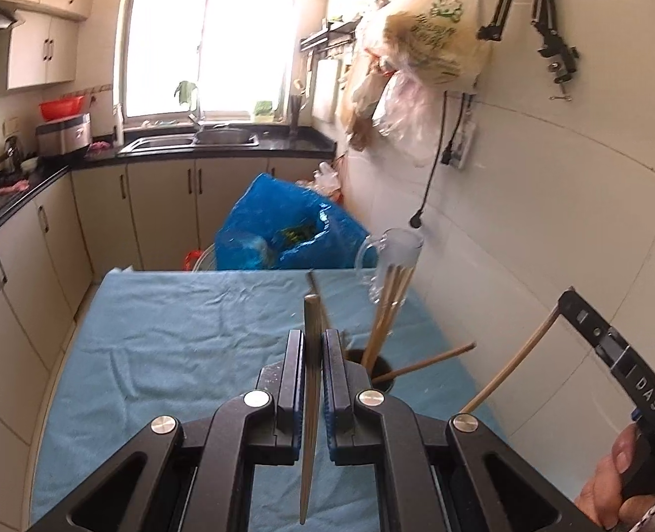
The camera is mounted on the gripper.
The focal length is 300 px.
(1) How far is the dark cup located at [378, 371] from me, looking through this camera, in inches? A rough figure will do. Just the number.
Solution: 15
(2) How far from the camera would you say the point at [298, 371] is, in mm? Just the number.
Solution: 94
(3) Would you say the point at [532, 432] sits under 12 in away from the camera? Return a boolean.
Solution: false
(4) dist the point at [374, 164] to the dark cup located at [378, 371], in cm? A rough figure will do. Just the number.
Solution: 88
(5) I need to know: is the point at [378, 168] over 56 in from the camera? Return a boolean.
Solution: false
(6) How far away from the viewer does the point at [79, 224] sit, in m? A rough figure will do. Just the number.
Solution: 1.26
